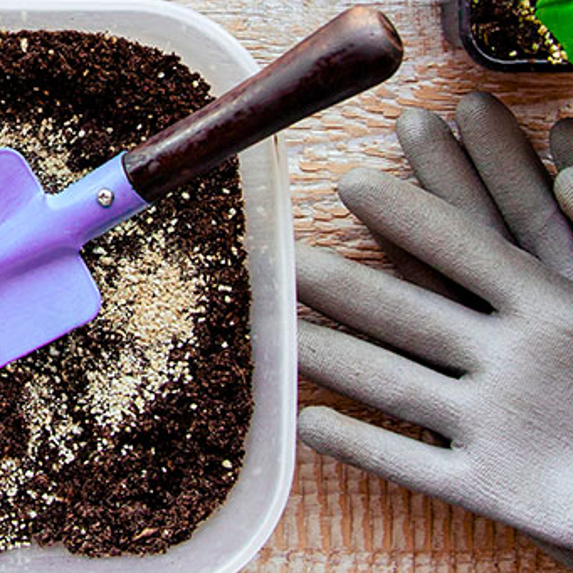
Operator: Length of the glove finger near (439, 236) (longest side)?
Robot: Approx. 76 millimeters.
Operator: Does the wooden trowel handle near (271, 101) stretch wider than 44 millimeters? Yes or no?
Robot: No.
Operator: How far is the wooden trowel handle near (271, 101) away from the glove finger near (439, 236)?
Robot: Approx. 118 millimeters.
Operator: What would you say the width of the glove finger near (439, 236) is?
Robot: Approx. 22 millimeters.
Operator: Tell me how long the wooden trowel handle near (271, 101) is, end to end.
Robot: Approx. 92 millimeters.
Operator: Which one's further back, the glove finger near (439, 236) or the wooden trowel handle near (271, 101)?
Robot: The glove finger.
